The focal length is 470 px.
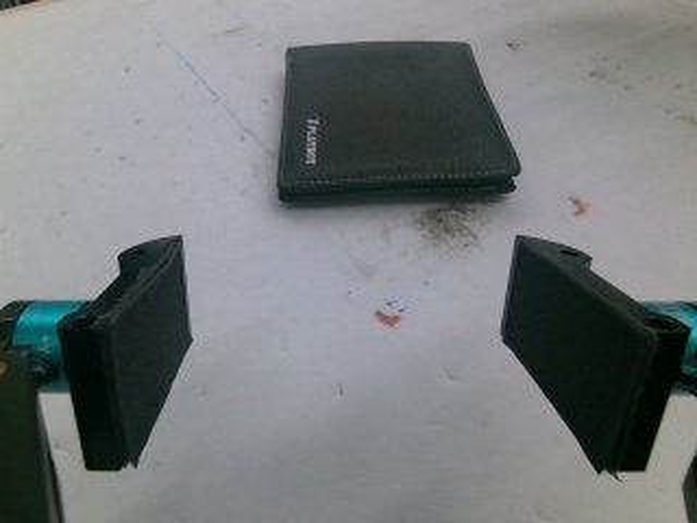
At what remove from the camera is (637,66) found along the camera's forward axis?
0.901 feet

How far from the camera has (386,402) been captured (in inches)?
5.74

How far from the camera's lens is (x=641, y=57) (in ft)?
0.920

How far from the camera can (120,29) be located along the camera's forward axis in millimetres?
308

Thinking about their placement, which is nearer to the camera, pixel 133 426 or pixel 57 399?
pixel 133 426

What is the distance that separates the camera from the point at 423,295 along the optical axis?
0.172 metres

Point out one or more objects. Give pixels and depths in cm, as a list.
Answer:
- wallet (395, 118): 21.5 cm

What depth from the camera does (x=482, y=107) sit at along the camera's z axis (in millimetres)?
220

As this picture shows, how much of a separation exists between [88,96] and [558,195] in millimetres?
249

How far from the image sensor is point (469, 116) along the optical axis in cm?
21.6

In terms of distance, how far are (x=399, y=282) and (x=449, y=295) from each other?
0.059ft

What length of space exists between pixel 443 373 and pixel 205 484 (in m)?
0.078

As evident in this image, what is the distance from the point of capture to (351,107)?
0.221 m

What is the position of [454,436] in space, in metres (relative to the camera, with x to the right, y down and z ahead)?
(0.030, 0.051, 0.140)

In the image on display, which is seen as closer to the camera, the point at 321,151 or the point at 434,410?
the point at 434,410

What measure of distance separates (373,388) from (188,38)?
263mm

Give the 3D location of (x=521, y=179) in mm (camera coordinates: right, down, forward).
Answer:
(75, -36, 213)

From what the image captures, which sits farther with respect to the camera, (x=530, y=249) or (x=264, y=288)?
(x=264, y=288)
